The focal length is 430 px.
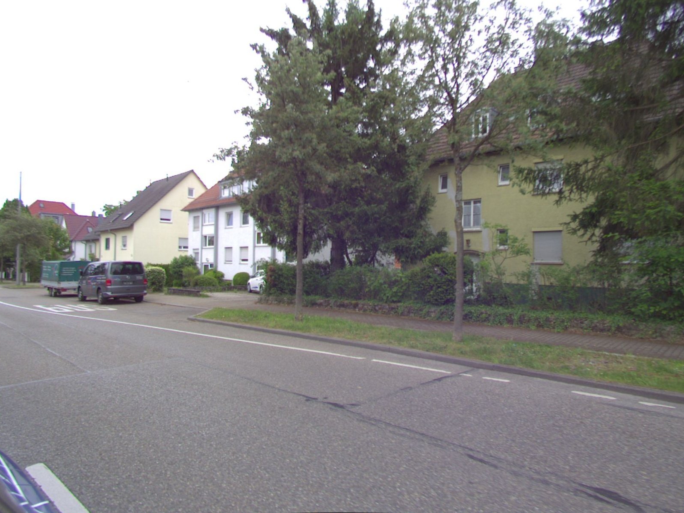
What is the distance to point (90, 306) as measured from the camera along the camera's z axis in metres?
19.2

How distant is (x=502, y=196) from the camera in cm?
1891

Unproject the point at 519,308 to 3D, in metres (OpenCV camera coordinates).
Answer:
(4.46, 1.26, 10.72)

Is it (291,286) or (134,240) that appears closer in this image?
(291,286)

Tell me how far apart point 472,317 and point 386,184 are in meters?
6.90

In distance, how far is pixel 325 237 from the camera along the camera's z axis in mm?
15638

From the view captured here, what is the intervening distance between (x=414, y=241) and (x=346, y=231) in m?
2.54

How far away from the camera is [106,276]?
1905 centimetres

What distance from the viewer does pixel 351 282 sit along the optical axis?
1451 centimetres

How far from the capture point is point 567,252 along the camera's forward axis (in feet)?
55.8

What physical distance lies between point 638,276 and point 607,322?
110 centimetres

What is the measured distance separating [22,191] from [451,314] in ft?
145

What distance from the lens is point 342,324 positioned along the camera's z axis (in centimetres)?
1082

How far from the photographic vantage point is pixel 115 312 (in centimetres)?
1593

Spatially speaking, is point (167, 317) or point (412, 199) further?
point (412, 199)

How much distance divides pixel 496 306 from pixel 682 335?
3885 mm

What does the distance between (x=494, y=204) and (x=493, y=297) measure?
9051mm

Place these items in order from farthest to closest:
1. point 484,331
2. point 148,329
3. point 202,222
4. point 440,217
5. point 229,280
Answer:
point 202,222 > point 229,280 > point 440,217 > point 148,329 > point 484,331

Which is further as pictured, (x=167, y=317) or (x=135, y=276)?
(x=135, y=276)

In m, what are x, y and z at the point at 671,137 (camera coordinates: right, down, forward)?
(7.39, -2.60, 9.54)

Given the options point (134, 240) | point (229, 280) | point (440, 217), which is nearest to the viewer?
point (440, 217)

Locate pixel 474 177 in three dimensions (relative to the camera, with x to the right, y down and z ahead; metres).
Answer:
(6.19, -3.57, 19.86)

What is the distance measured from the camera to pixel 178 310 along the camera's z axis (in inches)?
667
